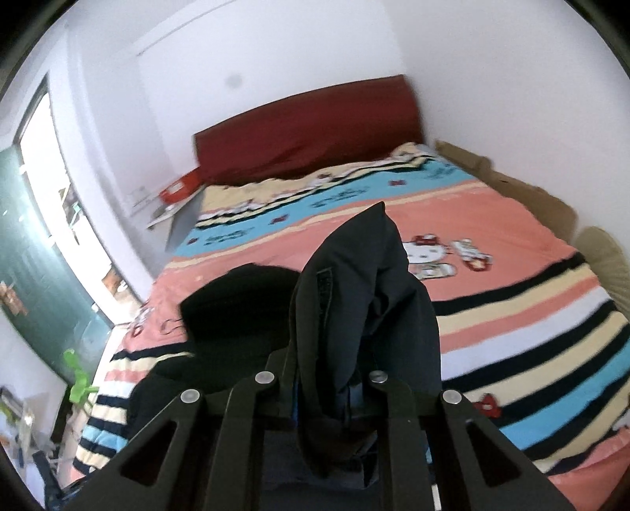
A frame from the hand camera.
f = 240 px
[request] The hood at pixel (x=240, y=298) is how far from pixel (x=146, y=174) (cm)?
[reply] Best guess: 138 centimetres.
[request] Straight-line distance, pixel (x=180, y=113) to pixel (x=189, y=130) (cm)?
[reply] Roughly 16 centimetres in a straight line.
[request] depth from camera for the hood at pixel (x=240, y=298)
Measure in cm.
[reply] 47 centimetres.
[request] Camera distance of pixel (x=180, y=113) (cm)?
[reply] Roughly 124 centimetres.
[request] Measured from the camera, is pixel (x=402, y=370) farther than pixel (x=146, y=174)? (yes/no)
[reply] no
[request] is pixel (x=180, y=370) further away than 20 centimetres from cam
(yes/no)
[reply] yes
[request] From where this photo was taken, how far away is pixel (x=274, y=122) (cm)?
[reply] Estimated at 126 centimetres.
[request] So how far away from us is pixel (x=189, y=130) in this picture (cm)?
[reply] Around 133 centimetres.
